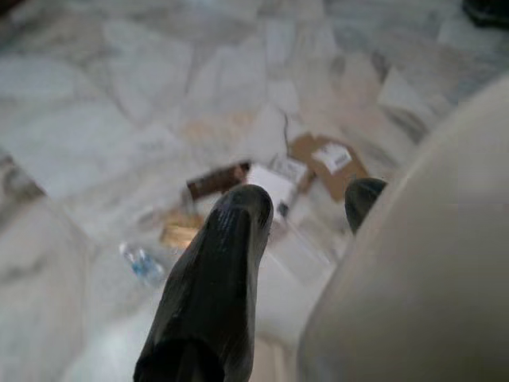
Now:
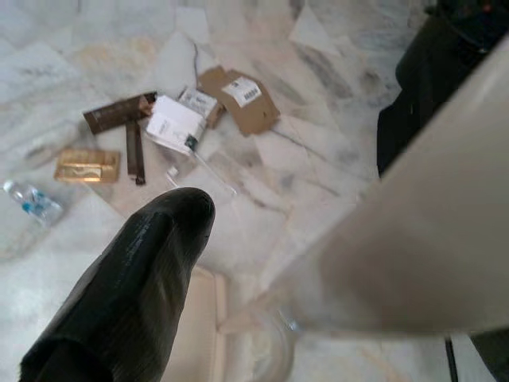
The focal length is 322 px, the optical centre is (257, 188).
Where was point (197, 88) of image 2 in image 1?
[288, 155]
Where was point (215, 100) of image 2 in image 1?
[305, 166]
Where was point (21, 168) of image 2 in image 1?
[133, 231]
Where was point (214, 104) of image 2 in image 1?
[304, 170]
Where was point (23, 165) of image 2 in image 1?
[135, 228]
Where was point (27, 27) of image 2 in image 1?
[146, 110]
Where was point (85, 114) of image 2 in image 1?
[188, 182]
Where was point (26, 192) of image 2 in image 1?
[136, 253]
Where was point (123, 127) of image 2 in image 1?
[219, 193]
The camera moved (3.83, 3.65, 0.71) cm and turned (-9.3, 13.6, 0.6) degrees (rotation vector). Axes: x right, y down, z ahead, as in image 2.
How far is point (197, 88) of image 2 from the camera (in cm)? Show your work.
Match in image 1: (288, 155)
Lens distortion: small
With the camera's turn undone = (288, 155) rotated by (9.3, -13.6, -0.6) degrees = (210, 100)
Parallax in x = 210 − 197 = 13 px
Pixels from centre = 210 − 257 = -47 px
Depth = (focal length × move right − pixels from centre × move ahead) ÷ parallax = (322 × 3.83 − (-47) × 0.71) ÷ 13 = (1233.26 − (-33.37)) ÷ 13 = 1266.63 ÷ 13 = 97.4 cm
